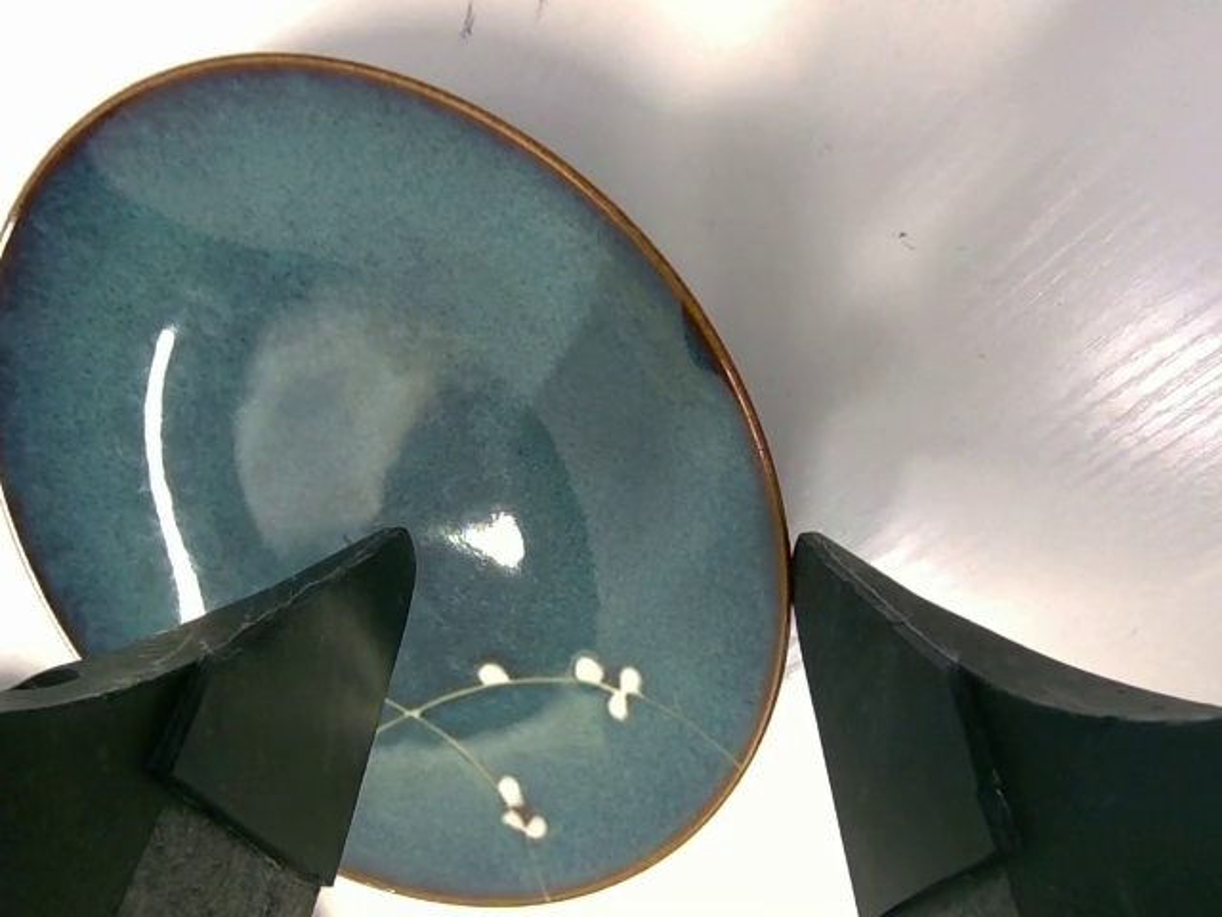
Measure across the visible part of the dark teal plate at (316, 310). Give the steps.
Actual size ≈ 21.6 cm
Opposite edges: (38, 170), (746, 761)
Size in the image = sqrt((746 - 38)^2 + (761 - 170)^2) = 922 px
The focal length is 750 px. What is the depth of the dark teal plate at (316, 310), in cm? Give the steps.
Distance from the camera = focal length * actual size / size in the image = 750 * 21.6 / 922 = 17.6 cm
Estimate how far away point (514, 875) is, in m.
0.210
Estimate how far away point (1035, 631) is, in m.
0.175
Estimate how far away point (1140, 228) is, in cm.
14.3
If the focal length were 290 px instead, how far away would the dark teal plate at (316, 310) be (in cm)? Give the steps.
Distance from the camera = focal length * actual size / size in the image = 290 * 21.6 / 922 = 6.8 cm
